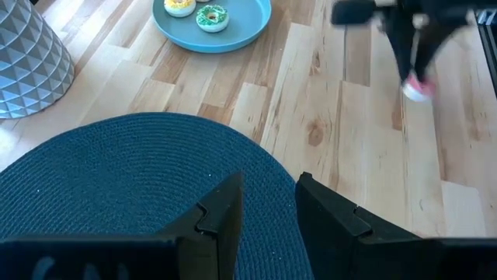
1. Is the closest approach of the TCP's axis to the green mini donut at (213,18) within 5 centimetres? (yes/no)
No
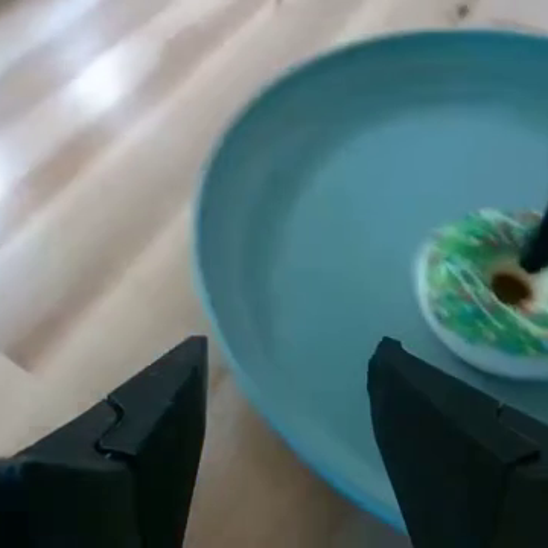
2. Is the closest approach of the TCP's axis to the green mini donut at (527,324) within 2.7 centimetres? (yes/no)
No
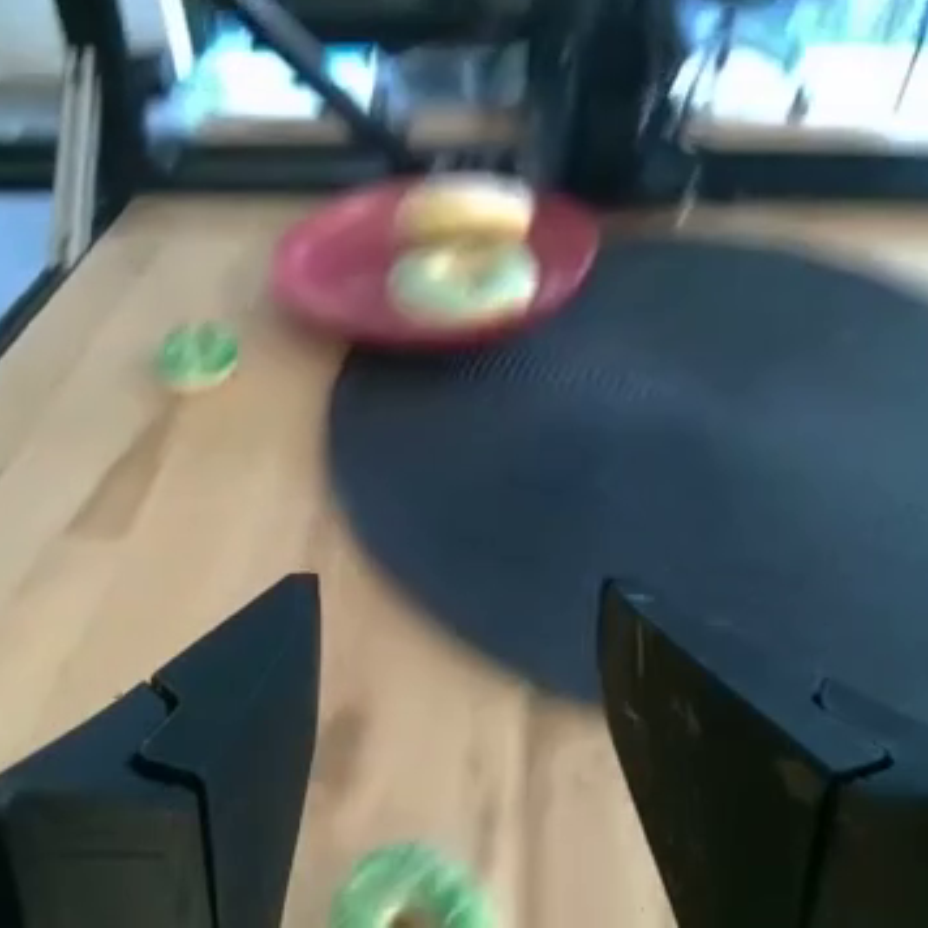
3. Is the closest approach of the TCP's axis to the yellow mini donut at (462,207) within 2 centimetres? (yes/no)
No
